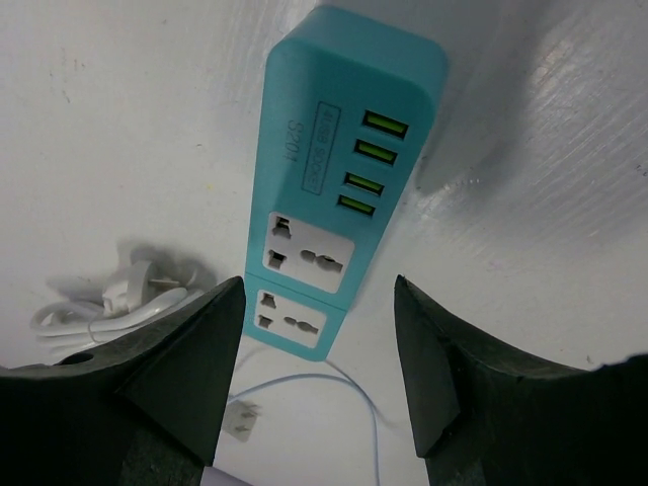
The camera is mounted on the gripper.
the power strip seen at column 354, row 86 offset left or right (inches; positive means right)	0.4
